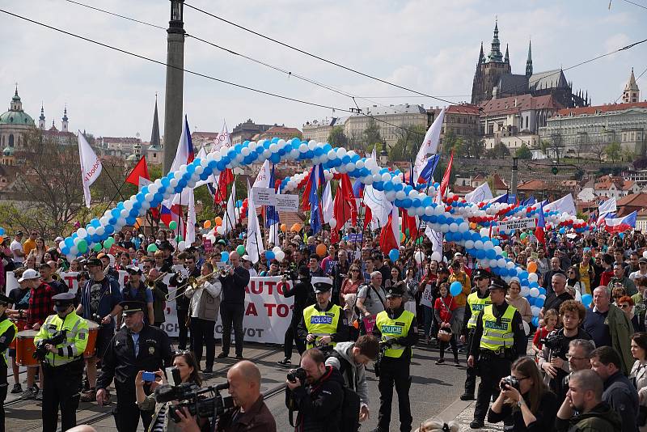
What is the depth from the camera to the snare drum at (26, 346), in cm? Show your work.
Edges: (25, 330), (27, 366)
Actual size parallel to the image plane ~ 40.2 cm
Size in the image = sqrt((27 - 25)**2 + (366 - 330)**2) = 36 px
Focal length ~ 810 px
Depth = focal length * actual size / size in the image = 810 * 40.2 / 36 = 904.5 cm
